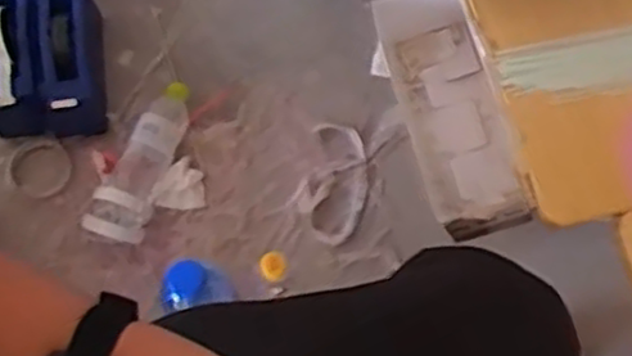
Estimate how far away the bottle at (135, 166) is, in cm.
118.9
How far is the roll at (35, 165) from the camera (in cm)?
115.7
